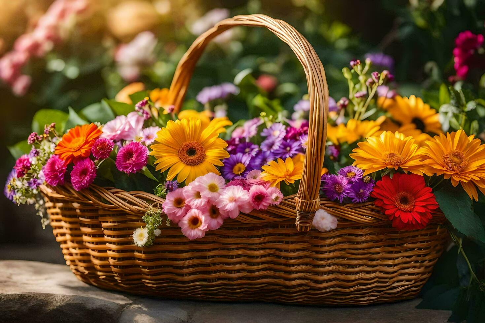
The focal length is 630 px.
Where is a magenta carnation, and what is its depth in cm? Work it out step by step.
Position in the image: (83, 174)
Endpoints: (76, 190), (88, 158)
Apparent size = √((88 − 76)² + (190 − 158)²) = 34 px
Real size ≈ 3.9 cm
Distance from the camera = focal length × real size ÷ apparent size = 630 × 3.9 ÷ 34 = 72.3 cm
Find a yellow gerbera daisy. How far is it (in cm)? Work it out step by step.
Position in the image: (188, 150)
Endpoints: (149, 147), (228, 154)
Apparent size = √((228 − 149)² + (154 − 147)²) = 79 px
Real size ≈ 9.0 cm
Distance from the camera = focal length × real size ÷ apparent size = 630 × 9.0 ÷ 79 = 71.8 cm
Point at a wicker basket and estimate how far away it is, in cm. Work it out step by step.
Position in the image: (254, 235)
Endpoints: (50, 218), (446, 235)
Apparent size = √((446 − 50)² + (235 − 218)²) = 396 px
Real size ≈ 45.5 cm
Distance from the camera = focal length × real size ÷ apparent size = 630 × 45.5 ÷ 396 = 72.4 cm
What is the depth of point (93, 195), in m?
0.719
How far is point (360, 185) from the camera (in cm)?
70.2
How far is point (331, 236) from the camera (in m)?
0.702
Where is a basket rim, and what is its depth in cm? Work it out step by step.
Position in the image: (269, 215)
Endpoints: (42, 191), (443, 220)
Apparent size = √((443 − 42)² + (220 − 191)²) = 402 px
Real size ≈ 44.6 cm
Distance from the camera = focal length × real size ÷ apparent size = 630 × 44.6 ÷ 402 = 69.9 cm
